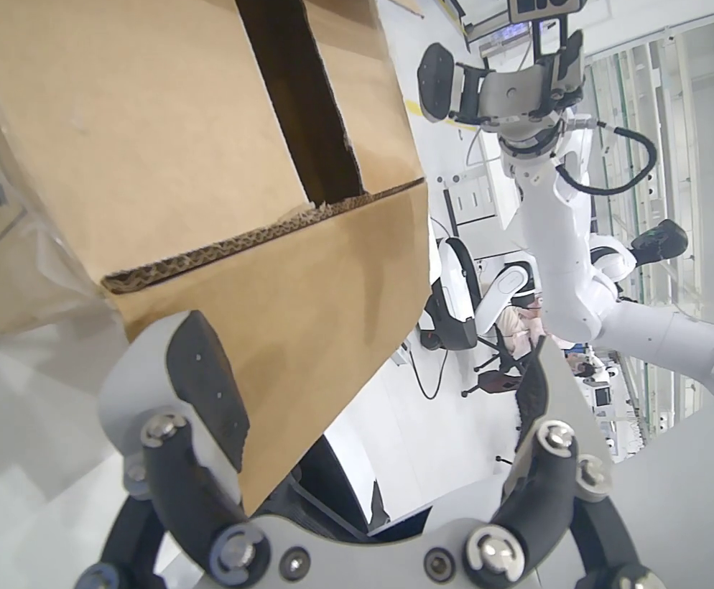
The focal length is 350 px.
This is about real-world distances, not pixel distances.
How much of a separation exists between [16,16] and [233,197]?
2.91 inches

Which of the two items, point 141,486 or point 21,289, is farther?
point 21,289

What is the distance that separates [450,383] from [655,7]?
16.113ft

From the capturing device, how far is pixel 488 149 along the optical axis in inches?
62.56

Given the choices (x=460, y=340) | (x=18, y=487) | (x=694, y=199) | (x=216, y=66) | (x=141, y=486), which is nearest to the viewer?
(x=141, y=486)

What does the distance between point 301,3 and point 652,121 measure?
699.3cm

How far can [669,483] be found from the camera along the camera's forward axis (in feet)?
1.04

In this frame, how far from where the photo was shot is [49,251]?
0.09 metres

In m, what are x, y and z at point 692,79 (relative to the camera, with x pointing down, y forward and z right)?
(-3.130, 4.555, 4.794)

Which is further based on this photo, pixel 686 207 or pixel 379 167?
pixel 686 207

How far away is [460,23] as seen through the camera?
4.52 m

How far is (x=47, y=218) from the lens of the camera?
3.48 inches

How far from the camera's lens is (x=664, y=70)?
4.61 meters

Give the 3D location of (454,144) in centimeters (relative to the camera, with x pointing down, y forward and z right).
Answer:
(-152.5, 357.9, 99.2)

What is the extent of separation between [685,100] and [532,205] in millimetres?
6649

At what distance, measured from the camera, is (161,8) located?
124 mm

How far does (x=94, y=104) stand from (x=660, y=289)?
23.211ft

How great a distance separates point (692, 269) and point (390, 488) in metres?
6.21

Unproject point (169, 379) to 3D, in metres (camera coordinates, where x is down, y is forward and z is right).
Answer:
(0.022, 0.086, -0.048)

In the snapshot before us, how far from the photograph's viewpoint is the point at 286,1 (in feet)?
0.70

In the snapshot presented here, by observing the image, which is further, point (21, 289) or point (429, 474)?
point (429, 474)

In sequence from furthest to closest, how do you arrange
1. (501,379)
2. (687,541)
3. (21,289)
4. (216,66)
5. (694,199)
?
(694,199) > (501,379) > (687,541) > (216,66) > (21,289)

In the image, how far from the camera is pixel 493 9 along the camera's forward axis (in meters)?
4.40
